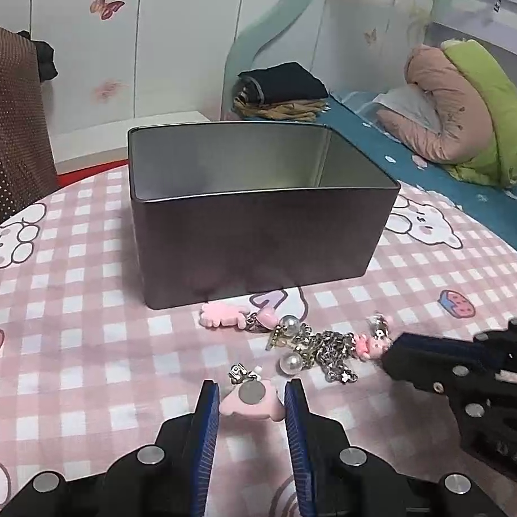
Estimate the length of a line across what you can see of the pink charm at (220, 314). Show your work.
Actual size ≈ 2.5 cm
Edges: (200, 314), (246, 316)
Apparent size = √((246 − 200)² + (316 − 314)²) = 46 px
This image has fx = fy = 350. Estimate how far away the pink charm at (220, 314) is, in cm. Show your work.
Distance from the camera = focal length × actual size / apparent size = 350 × 2.5 / 46 = 19.0 cm
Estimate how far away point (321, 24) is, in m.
1.189
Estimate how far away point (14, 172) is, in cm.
53.4
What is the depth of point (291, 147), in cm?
23.7
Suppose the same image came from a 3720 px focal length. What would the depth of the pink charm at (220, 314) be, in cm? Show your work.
Distance from the camera = focal length × actual size / apparent size = 3720 × 2.5 / 46 = 202.2 cm
